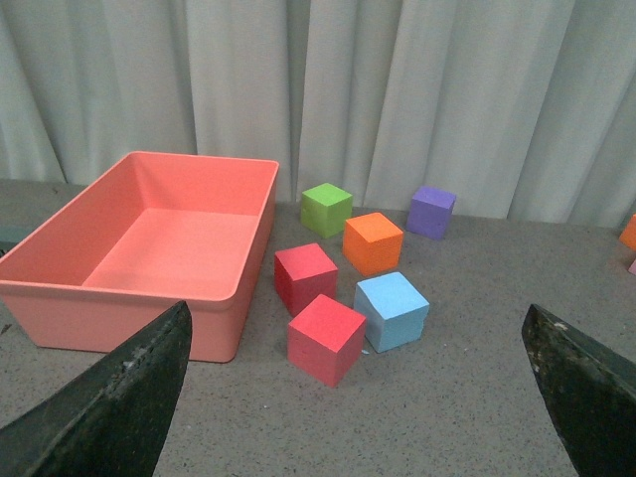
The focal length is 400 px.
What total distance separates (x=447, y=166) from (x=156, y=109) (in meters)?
0.51

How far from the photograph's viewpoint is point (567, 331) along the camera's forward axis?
86 mm

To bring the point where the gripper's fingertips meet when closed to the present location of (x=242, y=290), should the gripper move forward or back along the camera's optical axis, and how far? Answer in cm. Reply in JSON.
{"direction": "forward", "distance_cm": 31.4}

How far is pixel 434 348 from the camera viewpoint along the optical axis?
18.11 inches

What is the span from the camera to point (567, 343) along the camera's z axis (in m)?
0.08

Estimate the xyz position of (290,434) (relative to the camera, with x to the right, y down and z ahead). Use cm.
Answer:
(-2.4, 17.5, 36.2)

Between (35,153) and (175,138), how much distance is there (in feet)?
0.89

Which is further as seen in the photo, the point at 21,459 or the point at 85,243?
the point at 85,243

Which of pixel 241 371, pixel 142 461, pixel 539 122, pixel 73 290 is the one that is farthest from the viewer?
pixel 539 122

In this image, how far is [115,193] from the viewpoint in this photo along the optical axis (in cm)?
58.5

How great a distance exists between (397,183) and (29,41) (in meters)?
0.66

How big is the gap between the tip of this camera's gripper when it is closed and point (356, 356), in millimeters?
345

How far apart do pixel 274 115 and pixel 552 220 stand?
531 millimetres

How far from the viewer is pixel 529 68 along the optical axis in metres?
0.57

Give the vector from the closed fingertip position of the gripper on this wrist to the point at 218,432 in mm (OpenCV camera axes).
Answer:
(-101, 154, 258)

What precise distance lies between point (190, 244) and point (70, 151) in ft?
1.16

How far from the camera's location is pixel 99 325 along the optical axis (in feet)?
1.29

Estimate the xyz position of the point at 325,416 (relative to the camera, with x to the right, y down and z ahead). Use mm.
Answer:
(8, 166, 380)

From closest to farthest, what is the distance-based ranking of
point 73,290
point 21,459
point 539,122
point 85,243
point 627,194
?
point 21,459 < point 73,290 < point 85,243 < point 539,122 < point 627,194

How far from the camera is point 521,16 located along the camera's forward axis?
548mm

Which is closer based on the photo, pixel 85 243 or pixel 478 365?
pixel 478 365

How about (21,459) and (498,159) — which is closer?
(21,459)

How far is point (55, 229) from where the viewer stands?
453 millimetres

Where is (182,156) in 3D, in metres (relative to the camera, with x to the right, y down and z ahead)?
(-0.216, -0.141, 0.635)

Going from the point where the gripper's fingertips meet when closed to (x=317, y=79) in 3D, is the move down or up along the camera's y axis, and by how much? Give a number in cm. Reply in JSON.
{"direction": "up", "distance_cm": 26.8}

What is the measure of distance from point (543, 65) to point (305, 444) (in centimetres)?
60.3

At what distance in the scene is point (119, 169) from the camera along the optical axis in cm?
59.2
